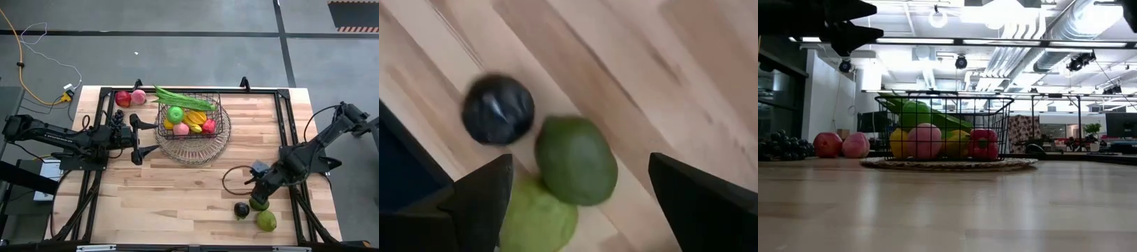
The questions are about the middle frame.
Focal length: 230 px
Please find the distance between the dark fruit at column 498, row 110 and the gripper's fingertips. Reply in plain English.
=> The gap is 0.103 m.
